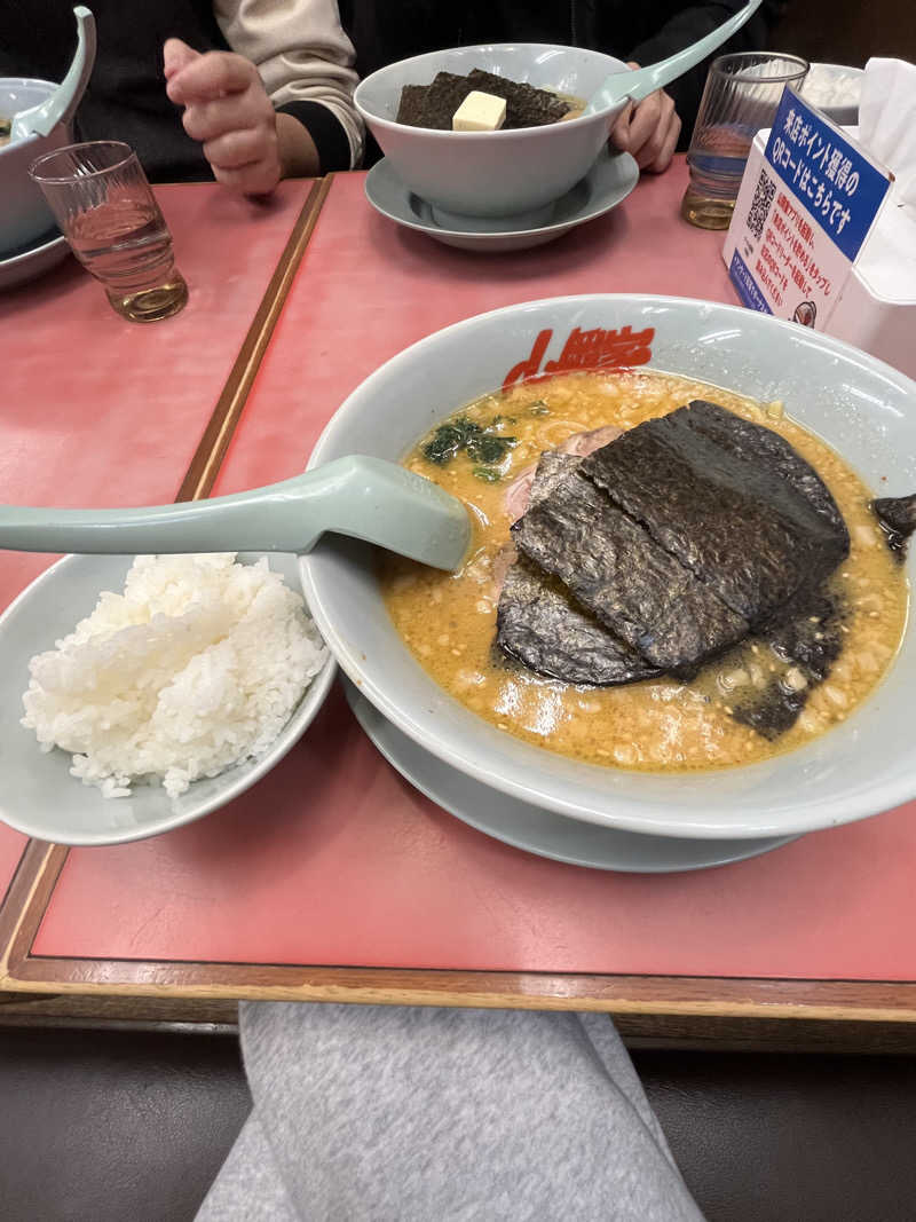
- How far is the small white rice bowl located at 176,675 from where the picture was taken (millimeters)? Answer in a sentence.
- The estimated depth of the small white rice bowl located at 176,675 from the camera is 286 mm.
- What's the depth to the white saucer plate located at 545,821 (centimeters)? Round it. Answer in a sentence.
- The estimated depth of the white saucer plate located at 545,821 from the camera is 27 cm.
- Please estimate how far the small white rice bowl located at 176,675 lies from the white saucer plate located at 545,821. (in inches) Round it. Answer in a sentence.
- From the small white rice bowl located at 176,675 to the white saucer plate located at 545,821 it is 5 in.
